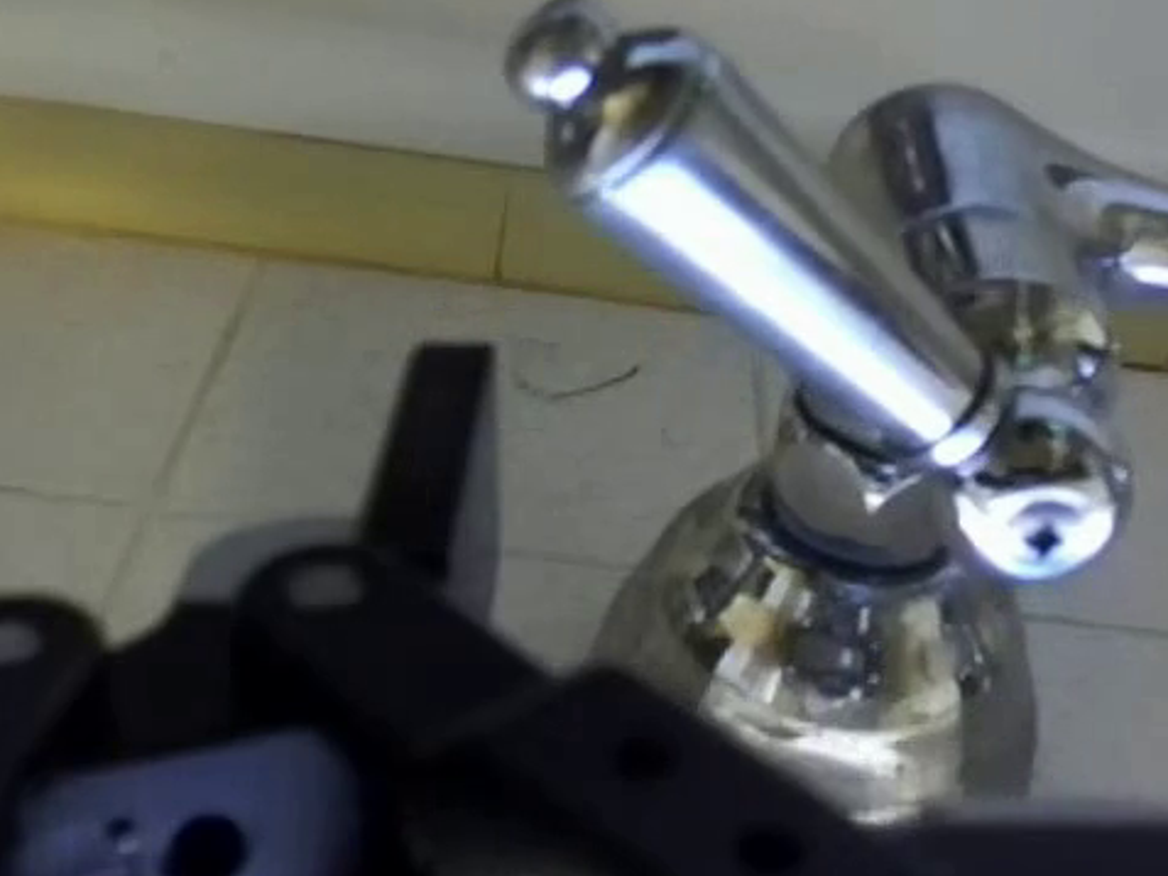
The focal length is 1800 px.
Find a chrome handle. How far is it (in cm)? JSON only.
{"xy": [681, 167], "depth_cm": 16.6}
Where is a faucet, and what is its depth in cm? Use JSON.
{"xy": [801, 620], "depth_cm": 26.4}
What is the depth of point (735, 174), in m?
0.169
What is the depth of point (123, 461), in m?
0.322
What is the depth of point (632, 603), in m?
0.288
